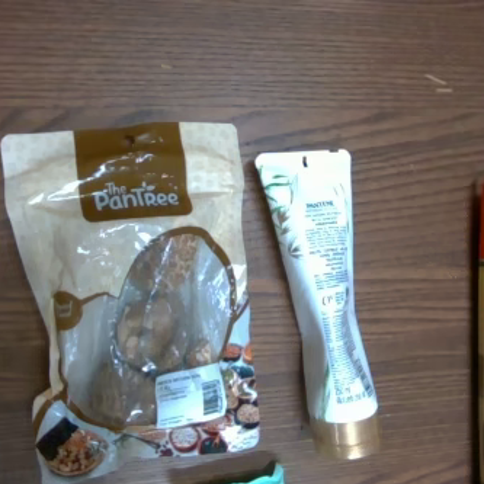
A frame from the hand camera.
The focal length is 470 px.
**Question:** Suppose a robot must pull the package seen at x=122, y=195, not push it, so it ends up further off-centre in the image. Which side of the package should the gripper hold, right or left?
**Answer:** left

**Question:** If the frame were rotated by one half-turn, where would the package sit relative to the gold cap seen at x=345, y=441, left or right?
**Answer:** right

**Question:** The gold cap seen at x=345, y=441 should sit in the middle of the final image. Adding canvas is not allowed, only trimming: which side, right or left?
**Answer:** left

